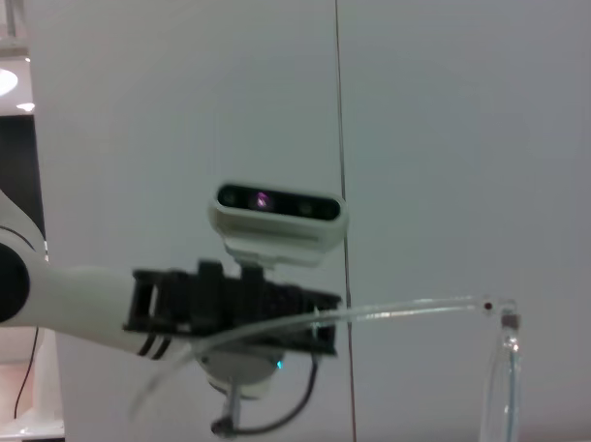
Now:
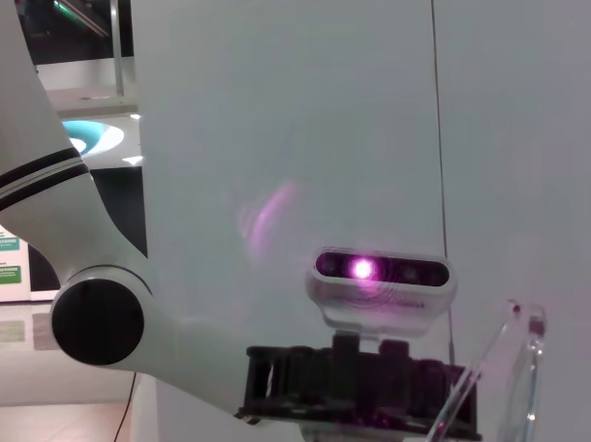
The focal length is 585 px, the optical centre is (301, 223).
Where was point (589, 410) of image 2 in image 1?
[471, 350]
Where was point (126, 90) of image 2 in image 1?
[18, 31]
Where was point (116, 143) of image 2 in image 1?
[9, 88]
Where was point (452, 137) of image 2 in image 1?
[354, 95]
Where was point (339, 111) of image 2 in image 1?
[243, 64]
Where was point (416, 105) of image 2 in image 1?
[319, 62]
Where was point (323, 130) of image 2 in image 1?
[226, 83]
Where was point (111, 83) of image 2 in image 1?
[2, 23]
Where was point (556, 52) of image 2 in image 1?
[451, 14]
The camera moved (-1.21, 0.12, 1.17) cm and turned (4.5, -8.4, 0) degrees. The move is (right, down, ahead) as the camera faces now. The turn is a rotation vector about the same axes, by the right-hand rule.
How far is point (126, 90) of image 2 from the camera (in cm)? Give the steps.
Match in image 1: (18, 31)
Lens distortion: small
Corrected for the turn = (18, 31) rotated by (-4.5, 8.4, 0) degrees = (122, 90)
Parallax in x = 122 - 126 = -4 px, too small to triangulate
Depth: about 222.8 cm
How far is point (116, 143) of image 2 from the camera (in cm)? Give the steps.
Match in image 1: (9, 88)
Lens distortion: small
Corrected for the turn = (9, 88) rotated by (-4.5, 8.4, 0) degrees = (113, 142)
Parallax in x = 113 - 116 = -3 px, too small to triangulate
Depth: about 239.4 cm
